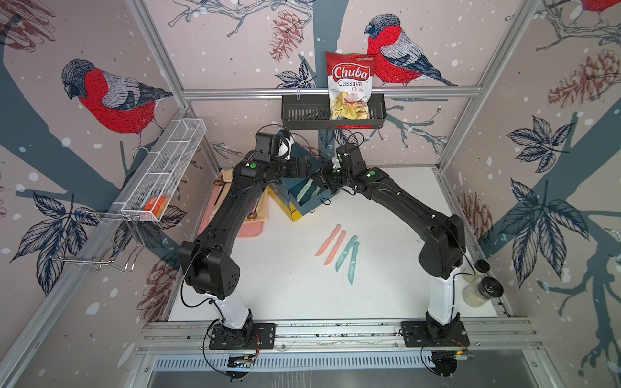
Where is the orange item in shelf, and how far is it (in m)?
(158, 209), 0.668 m
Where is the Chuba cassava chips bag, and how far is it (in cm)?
(350, 76), 83.3 cm
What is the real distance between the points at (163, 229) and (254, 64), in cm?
69.9
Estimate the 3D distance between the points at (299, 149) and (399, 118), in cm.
49.7
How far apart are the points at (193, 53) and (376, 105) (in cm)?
71.3
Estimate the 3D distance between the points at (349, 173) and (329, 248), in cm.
40.1
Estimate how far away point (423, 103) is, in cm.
104.8
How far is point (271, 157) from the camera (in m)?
0.620
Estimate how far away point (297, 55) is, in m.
0.876
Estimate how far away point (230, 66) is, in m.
0.885
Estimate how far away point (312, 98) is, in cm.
93.6
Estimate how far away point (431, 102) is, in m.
1.034
